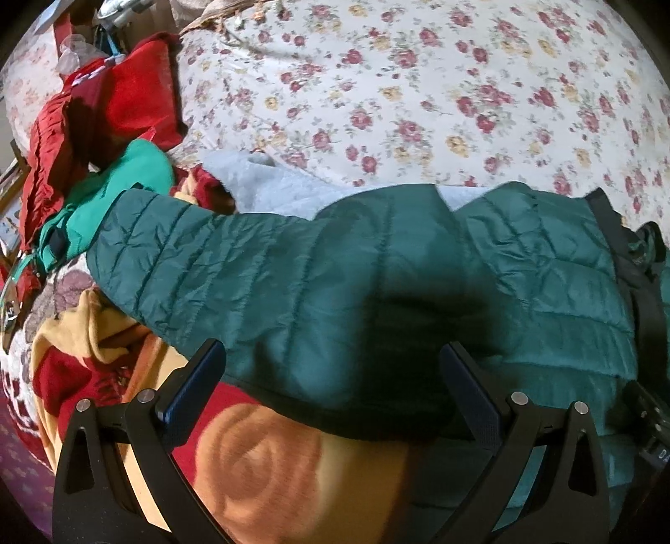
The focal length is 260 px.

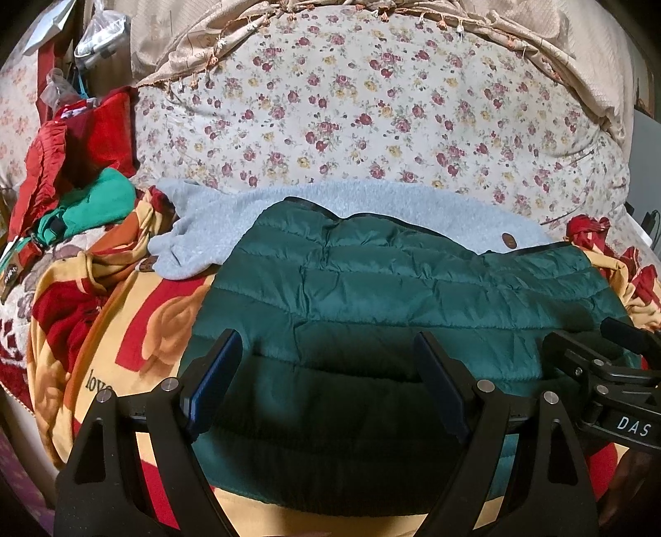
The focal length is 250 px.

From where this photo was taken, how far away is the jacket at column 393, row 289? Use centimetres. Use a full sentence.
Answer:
The jacket at column 393, row 289 is at a depth of 16.9 centimeters.
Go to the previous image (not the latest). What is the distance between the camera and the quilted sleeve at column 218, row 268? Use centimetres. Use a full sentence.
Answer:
The picture puts the quilted sleeve at column 218, row 268 at a depth of 20.6 centimeters.
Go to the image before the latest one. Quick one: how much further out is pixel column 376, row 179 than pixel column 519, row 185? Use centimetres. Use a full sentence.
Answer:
Along the optical axis, pixel column 376, row 179 lies beyond pixel column 519, row 185 by 10.8 centimeters.
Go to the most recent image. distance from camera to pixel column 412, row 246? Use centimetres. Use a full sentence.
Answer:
Seen from the camera, pixel column 412, row 246 lies at a depth of 21.5 centimeters.
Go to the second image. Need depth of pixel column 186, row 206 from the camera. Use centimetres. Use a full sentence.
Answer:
Pixel column 186, row 206 lies at roughly 42.4 centimeters from the camera.
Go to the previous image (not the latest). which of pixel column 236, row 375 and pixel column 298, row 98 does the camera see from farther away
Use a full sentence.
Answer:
Between pixel column 236, row 375 and pixel column 298, row 98, the more distant from the lens is pixel column 298, row 98.
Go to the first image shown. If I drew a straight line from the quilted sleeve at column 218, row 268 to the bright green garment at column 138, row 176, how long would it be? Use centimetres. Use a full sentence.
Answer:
The quilted sleeve at column 218, row 268 and the bright green garment at column 138, row 176 are 23.1 centimeters apart.
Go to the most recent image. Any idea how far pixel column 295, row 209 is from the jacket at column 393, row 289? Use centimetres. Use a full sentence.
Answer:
A string stretched from pixel column 295, row 209 to the jacket at column 393, row 289 would measure 13.7 centimeters.
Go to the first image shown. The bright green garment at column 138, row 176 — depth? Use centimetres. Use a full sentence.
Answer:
From where the picture was taken, the bright green garment at column 138, row 176 is about 27.1 centimeters away.
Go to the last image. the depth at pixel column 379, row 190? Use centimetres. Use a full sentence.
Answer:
Pixel column 379, row 190 appears at a camera distance of 41.6 centimeters.
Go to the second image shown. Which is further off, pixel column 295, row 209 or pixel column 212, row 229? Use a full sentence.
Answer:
Checking pixel column 295, row 209 against pixel column 212, row 229, the farther from the camera turns out to be pixel column 212, row 229.
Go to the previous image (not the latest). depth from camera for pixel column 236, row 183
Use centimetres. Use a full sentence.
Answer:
By my estimate, pixel column 236, row 183 is 27.2 centimeters from the camera.
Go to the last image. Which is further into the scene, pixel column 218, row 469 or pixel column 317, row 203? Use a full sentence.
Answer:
Of pixel column 218, row 469 and pixel column 317, row 203, the more distant from the viewpoint is pixel column 317, row 203.
